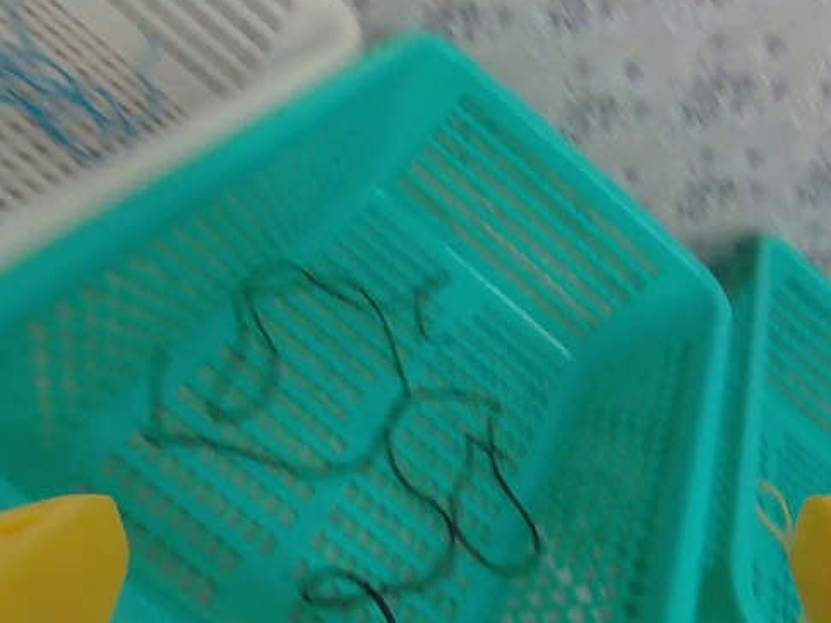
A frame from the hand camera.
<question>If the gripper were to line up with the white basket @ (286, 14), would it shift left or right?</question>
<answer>Left.</answer>
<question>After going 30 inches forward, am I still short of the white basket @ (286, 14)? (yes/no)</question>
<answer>No.</answer>
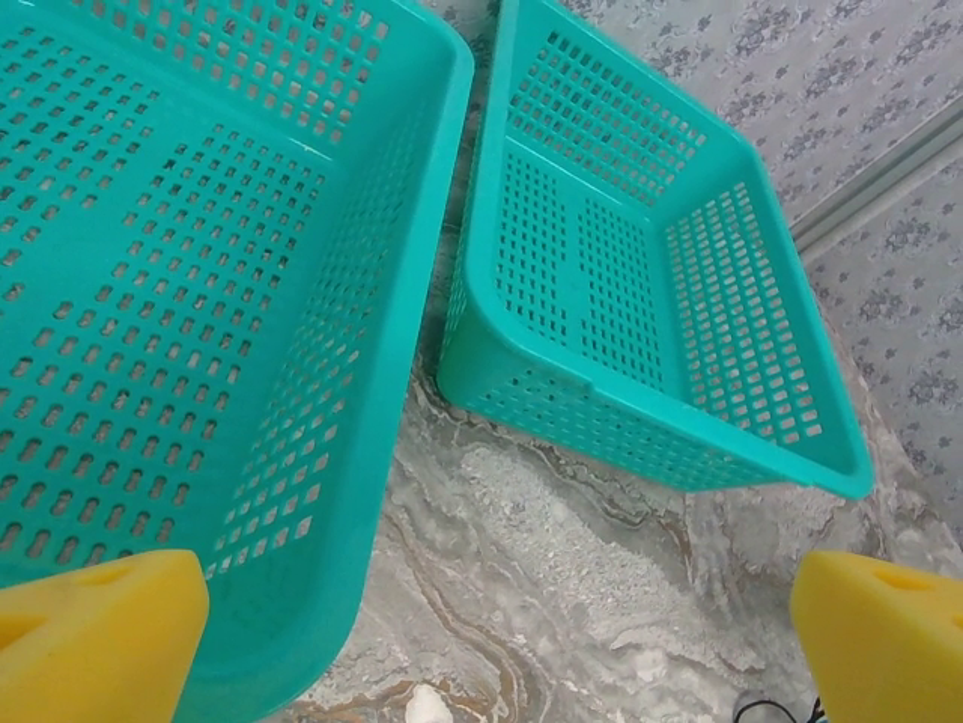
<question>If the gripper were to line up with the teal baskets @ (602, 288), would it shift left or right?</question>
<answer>Right.</answer>
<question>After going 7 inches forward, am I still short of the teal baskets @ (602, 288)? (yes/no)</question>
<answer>Yes.</answer>
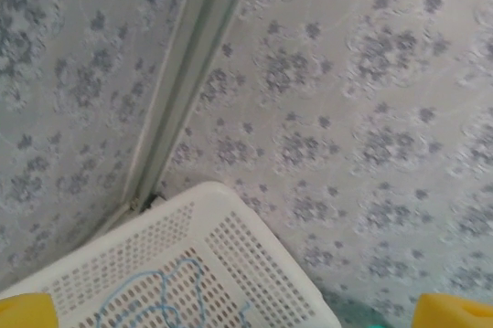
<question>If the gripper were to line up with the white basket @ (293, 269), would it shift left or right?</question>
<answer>Right.</answer>
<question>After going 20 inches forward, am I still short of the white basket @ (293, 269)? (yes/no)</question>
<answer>No.</answer>
